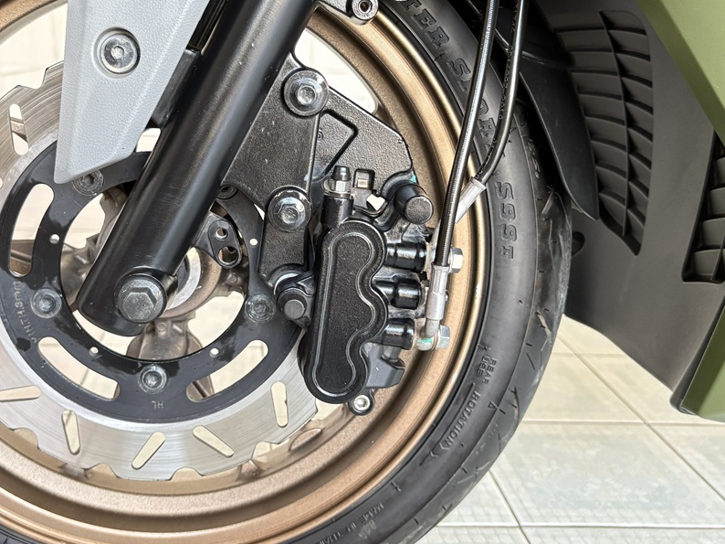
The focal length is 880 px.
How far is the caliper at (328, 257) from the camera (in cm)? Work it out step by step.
Endpoints: (278, 80), (402, 375)
Physical size ~ 18.3 cm
Apparent size = sqrt((402 - 278)**2 + (375 - 80)**2) = 320 px
Depth = focal length * physical size / apparent size = 880 * 18.3 / 320 = 50.3 cm
